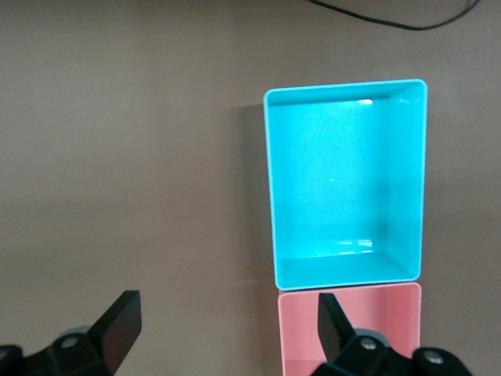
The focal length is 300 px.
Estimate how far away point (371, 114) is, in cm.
54.4
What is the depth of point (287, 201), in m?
0.57
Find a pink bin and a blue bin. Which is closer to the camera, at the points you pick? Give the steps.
Pink bin: at (387, 309), depth ≈ 61.0 cm
Blue bin: at (345, 144), depth ≈ 55.4 cm
Depths: 55.4 < 61.0
Closer to the camera: blue bin
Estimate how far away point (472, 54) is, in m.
0.53
